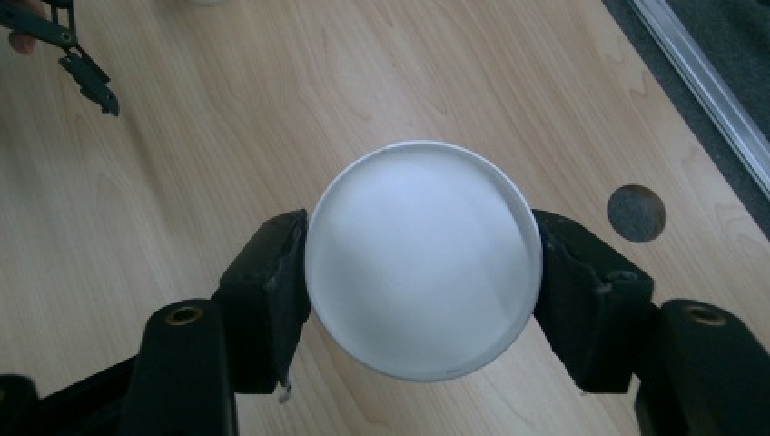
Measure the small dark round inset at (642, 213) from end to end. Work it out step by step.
Real span ≈ 4.9 cm
Edges: (609, 213), (665, 213)
Apparent span = 665 - 609 = 56 px
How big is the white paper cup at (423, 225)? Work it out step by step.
Real span ≈ 5.3 cm
Edges: (423, 142), (423, 380)
Apparent span = 380 - 142 = 238 px
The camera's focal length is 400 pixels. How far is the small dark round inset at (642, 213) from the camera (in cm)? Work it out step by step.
Distance = focal length · real span / apparent span = 400 · 4.9 / 56 = 35.0 cm
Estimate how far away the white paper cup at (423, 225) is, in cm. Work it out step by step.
Distance = focal length · real span / apparent span = 400 · 5.3 / 238 = 8.9 cm
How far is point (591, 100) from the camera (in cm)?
34.7
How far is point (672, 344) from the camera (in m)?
0.061
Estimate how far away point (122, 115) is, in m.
0.338
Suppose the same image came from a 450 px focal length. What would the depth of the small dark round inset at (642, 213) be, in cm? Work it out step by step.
Distance = focal length · real span / apparent span = 450 · 4.9 / 56 = 39.4 cm
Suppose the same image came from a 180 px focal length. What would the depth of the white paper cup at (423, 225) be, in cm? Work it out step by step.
Distance = focal length · real span / apparent span = 180 · 5.3 / 238 = 4.0 cm
